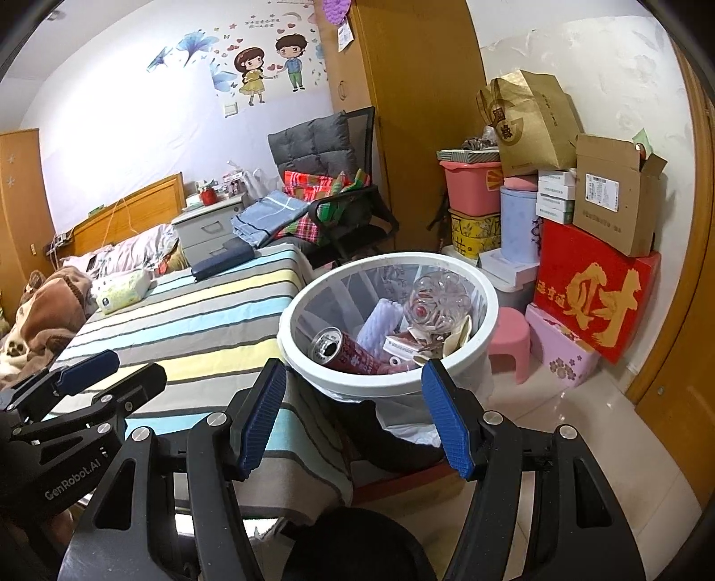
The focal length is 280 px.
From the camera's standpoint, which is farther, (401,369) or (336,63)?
(336,63)

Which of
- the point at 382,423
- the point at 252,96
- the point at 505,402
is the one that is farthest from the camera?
the point at 252,96

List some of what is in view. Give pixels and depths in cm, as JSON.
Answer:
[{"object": "can", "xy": [340, 351], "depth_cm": 27.7}, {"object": "trash bin", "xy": [389, 313], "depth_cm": 34.8}, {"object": "chair", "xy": [333, 201], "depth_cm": 77.1}]

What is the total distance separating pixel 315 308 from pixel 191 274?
336 millimetres

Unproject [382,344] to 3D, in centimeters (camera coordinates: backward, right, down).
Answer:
(-35.0, 4.1, 6.3)

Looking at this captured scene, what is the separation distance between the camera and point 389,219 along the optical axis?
3.133 feet

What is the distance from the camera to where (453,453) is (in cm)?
7.2

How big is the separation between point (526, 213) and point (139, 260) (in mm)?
1692

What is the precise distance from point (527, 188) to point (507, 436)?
0.907m

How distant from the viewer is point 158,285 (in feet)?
1.803

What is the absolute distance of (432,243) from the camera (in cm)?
115.1

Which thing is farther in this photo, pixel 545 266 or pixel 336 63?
pixel 336 63

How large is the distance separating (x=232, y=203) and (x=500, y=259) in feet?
3.906

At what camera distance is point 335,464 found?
26.2 cm

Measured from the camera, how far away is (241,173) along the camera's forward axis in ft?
4.736

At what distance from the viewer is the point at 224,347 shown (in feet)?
1.014

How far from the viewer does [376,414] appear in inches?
9.01

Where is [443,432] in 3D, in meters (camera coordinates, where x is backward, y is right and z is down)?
(-0.083, 0.032, 0.047)
